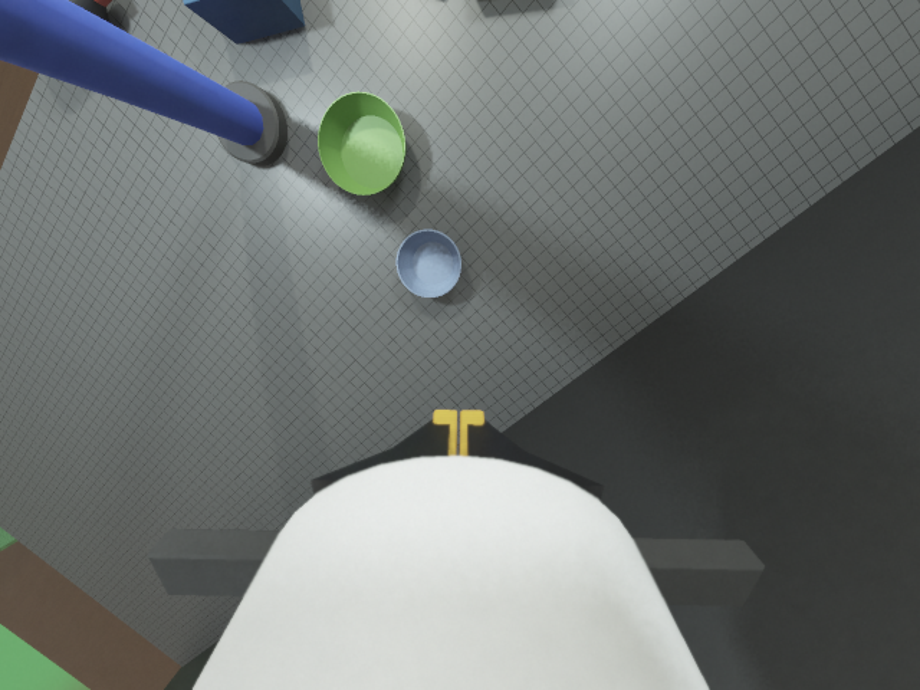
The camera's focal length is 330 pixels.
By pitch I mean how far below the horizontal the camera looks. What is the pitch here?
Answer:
72°
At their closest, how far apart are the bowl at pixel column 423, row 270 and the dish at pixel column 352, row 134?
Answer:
6.0 cm
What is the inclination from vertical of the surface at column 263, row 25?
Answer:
0°
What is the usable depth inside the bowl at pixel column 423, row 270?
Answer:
2.7 cm
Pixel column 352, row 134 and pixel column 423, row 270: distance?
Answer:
18.8 cm
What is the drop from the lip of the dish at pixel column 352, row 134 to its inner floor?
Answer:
3.3 cm
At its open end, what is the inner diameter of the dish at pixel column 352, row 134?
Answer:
10.5 cm
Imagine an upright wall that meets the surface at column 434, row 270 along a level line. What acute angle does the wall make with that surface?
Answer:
90°
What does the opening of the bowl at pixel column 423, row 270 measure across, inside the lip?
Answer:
8.0 cm
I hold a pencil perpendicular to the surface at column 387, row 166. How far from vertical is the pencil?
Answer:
0°
